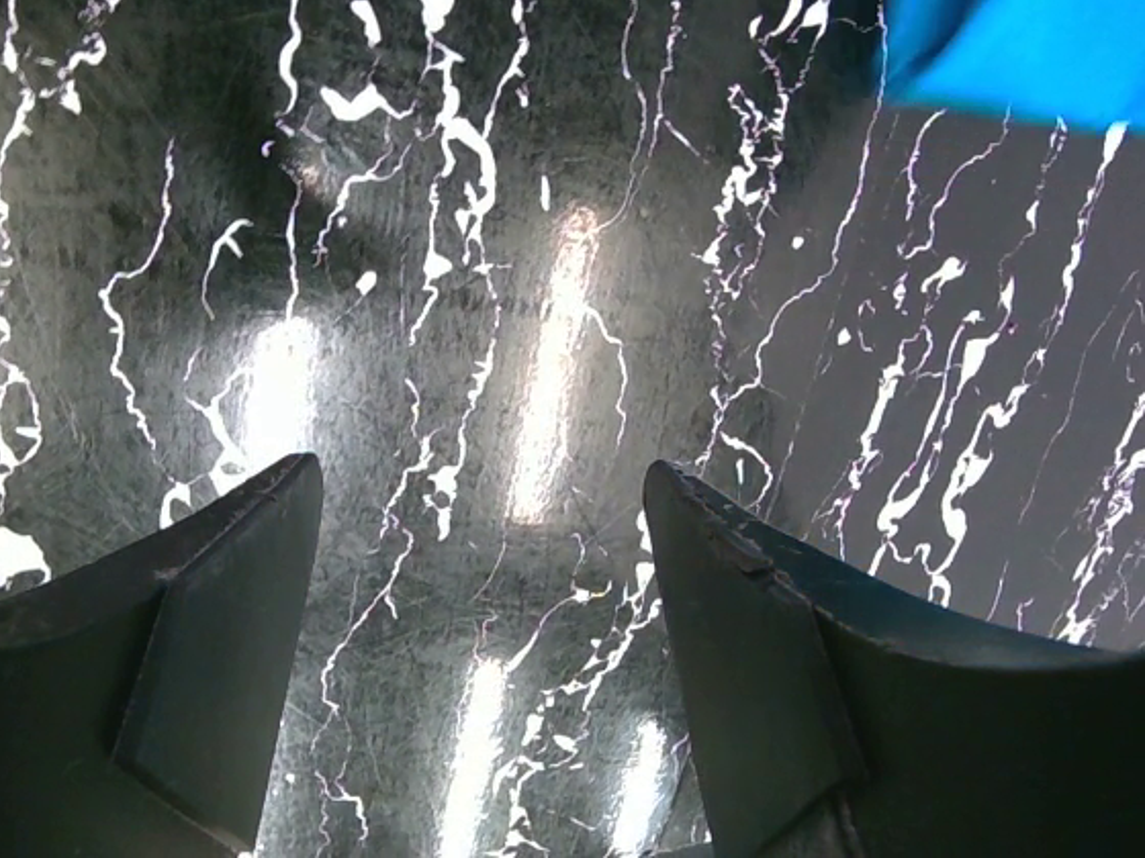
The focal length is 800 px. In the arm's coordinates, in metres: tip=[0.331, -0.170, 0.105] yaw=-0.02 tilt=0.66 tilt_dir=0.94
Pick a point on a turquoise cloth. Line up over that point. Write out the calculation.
Turquoise cloth: pixel (1015, 11)
Where the gripper would land: (354, 342)
Offset right in the picture ~ 0.228 m
Offset up in the picture ~ 0.099 m
Picture right, in the arm's axes = (cos(yaw), sin(yaw)) = (cos(-0.02), sin(-0.02)) = (1.000, -0.020)
Picture up, in the arm's axes = (-sin(yaw), cos(yaw)) = (0.020, 1.000)
Move = offset right * picture right + offset up * picture up = 0.228 * (1.000, -0.020) + 0.099 * (0.020, 1.000) = (0.230, 0.094) m
Target = tip + move = (0.331, -0.170) + (0.230, 0.094) = (0.561, -0.076) m
Distance to move = sqrt(0.230**2 + 0.094**2) = 0.248 m
Lined up before moving (within 0.02 m)? 0.248 >= 0.02, so no
